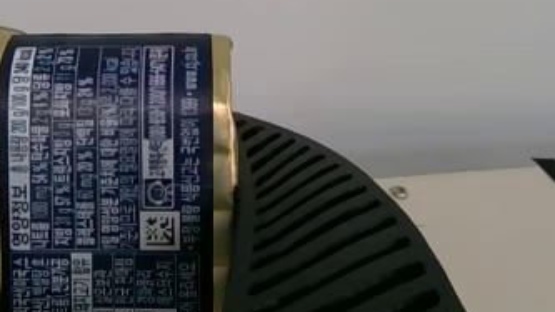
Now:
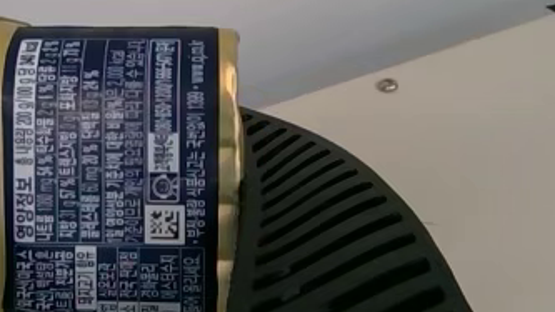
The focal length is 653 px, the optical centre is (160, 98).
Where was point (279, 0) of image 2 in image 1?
[324, 96]
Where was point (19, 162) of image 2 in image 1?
moved
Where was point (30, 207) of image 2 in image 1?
moved
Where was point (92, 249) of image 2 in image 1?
moved
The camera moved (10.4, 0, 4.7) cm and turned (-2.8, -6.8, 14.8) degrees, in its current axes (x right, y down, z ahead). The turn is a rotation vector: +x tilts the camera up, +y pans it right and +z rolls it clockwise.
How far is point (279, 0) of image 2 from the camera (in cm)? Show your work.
Match in image 1: (324, 96)
Lens distortion: small
Without the rotation = (324, 96) rotated by (2.8, 6.8, -14.8) degrees = (399, 10)
Parallax in x = 399 − 279 = 120 px
Pixels from centre = 399 − 160 = 239 px
Depth = (focal length × move right − pixels from centre × move ahead) / parallax = (653 × 10.4 − 239 × 4.7) / 120 = (6791.2 − 1123.3) / 120 = 5667.9 / 120 = 47.2 cm
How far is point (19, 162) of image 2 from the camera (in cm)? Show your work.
Match in image 1: it moved, so can't triangulate
Depth by eye ≈ 10.5 cm
